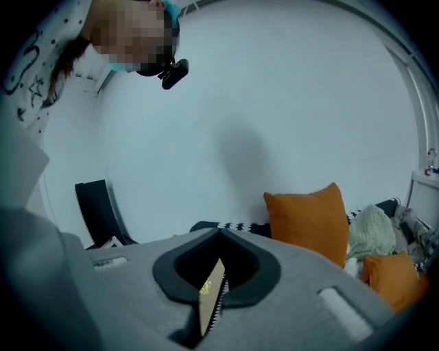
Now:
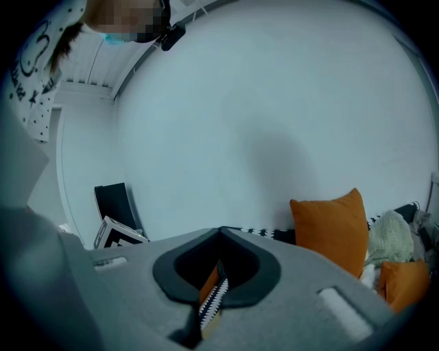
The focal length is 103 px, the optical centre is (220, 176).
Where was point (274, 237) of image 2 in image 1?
[251, 231]
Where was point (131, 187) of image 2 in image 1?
[111, 184]
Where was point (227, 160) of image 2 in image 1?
[203, 154]
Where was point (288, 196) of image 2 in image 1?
[262, 190]
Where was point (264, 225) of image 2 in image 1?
[241, 219]
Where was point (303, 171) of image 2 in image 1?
[278, 165]
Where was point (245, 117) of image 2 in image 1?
[222, 112]
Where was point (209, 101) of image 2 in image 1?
[188, 95]
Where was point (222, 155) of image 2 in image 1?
[199, 150]
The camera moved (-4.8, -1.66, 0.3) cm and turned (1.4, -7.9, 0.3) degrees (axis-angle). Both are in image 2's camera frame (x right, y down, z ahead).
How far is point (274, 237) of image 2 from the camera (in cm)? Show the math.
Same point in image 1: (251, 231)
Lens distortion: too large to triangulate
Depth ~ 41.3 cm
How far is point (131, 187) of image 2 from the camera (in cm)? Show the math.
Same point in image 1: (111, 184)
Lens distortion: too large to triangulate
Depth ~ 102.5 cm
